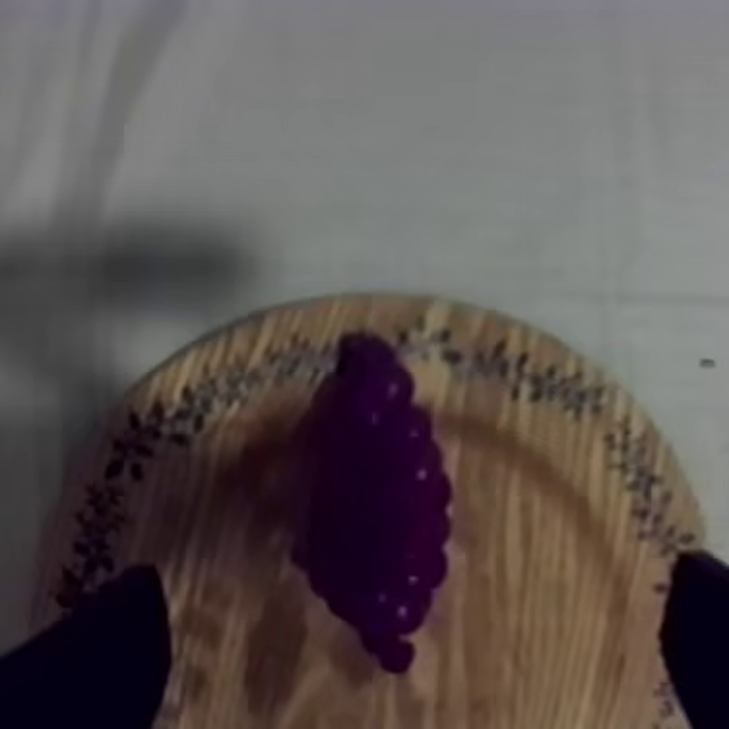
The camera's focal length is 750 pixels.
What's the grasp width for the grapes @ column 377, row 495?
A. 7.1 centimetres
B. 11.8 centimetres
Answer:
A
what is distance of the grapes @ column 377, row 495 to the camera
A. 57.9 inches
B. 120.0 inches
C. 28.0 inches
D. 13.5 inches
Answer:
D
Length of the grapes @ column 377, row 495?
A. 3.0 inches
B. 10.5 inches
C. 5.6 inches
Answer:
C
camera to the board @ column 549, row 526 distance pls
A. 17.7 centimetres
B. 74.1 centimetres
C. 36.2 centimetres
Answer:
C
